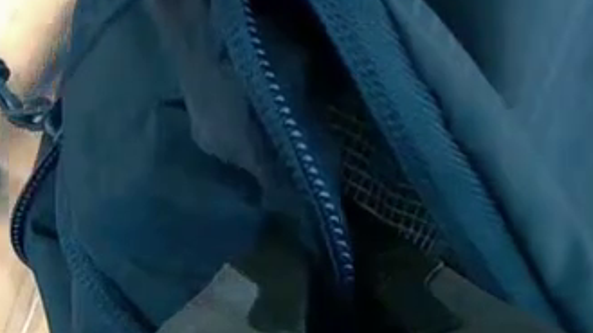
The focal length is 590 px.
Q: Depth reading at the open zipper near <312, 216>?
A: 8.1 centimeters
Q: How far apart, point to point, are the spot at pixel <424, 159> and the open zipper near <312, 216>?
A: 1.8 centimeters
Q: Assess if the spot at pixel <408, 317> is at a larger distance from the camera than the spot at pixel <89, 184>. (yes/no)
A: No
